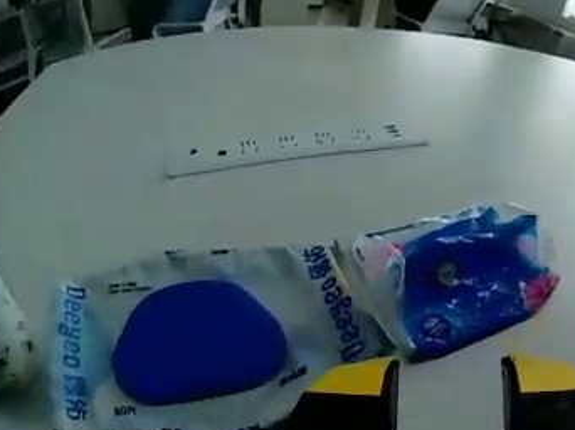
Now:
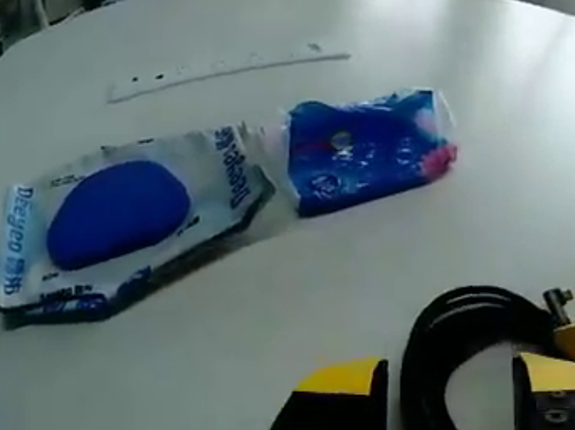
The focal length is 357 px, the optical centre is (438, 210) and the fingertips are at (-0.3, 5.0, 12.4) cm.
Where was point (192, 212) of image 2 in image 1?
[294, 357]
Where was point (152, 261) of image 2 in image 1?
[259, 417]
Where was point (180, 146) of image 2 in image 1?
[262, 263]
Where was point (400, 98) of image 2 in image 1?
[502, 219]
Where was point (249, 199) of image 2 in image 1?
[366, 354]
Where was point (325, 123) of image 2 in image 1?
[431, 255]
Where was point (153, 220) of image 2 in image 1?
[248, 364]
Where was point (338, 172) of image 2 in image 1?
[448, 313]
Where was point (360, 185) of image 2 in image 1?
[471, 327]
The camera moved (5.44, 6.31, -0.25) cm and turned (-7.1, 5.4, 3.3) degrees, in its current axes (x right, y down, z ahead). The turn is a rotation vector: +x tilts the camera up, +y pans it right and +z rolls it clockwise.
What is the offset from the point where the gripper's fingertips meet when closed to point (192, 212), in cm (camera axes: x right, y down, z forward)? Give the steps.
Same point in image 1: (294, 357)
Lens distortion: too large to triangulate
Estimated depth ≈ 17.7 cm
Right of the camera ≈ -14.8 cm
Down from the camera ≈ 0.1 cm
From the fingertips = (right, down, depth) - fingertips = (-14.8, 0.1, 17.7) - (-0.3, 5.0, 12.4) = (-14.5, -4.9, 5.3) cm
Is that point where the fingertips would close? no
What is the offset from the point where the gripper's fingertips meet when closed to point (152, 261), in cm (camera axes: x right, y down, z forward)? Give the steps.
Same point in image 1: (259, 417)
Lens distortion: too large to triangulate
Estimated depth ≈ 14.3 cm
Right of the camera ≈ -15.3 cm
Down from the camera ≈ 2.7 cm
From the fingertips = (right, down, depth) - fingertips = (-15.3, 2.7, 14.3) - (-0.3, 5.0, 12.4) = (-15.0, -2.3, 1.9) cm
Is that point where the fingertips would close? no
